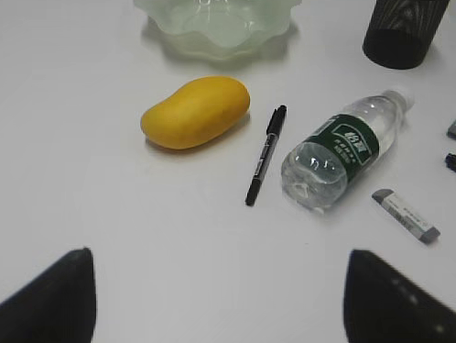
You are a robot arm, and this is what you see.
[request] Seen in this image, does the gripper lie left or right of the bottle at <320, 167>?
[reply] Left
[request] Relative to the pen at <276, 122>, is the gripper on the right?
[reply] No
